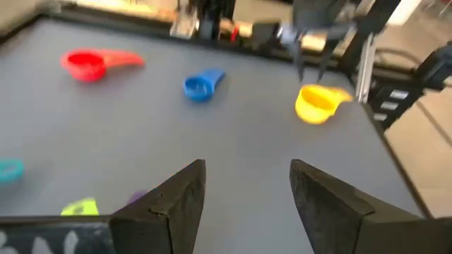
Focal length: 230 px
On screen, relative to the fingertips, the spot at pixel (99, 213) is lower.
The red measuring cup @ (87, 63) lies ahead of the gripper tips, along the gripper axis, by 302mm.
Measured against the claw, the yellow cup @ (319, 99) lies right.
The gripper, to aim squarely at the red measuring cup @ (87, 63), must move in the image up.
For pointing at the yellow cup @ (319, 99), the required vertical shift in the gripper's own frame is down.
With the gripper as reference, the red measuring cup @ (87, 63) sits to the left.
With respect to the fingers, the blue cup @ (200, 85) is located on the left.
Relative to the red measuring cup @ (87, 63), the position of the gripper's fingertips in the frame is lower.
